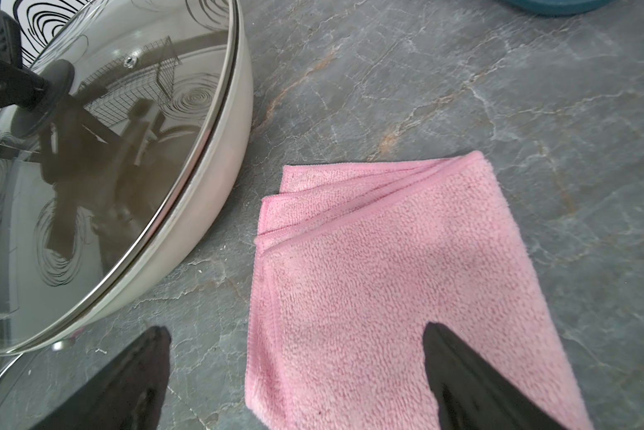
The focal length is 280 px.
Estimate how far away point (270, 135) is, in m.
0.25
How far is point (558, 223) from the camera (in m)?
0.14
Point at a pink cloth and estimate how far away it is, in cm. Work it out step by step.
Position in the image: (389, 249)
Endpoints: (252, 291), (540, 291)
Span in pixels = 540 - 252 = 288 px
Actual span: about 15.9 cm
Distance = focal length * actual span / span in pixels = 280 * 15.9 / 288 = 15.5 cm
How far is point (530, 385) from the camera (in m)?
0.12
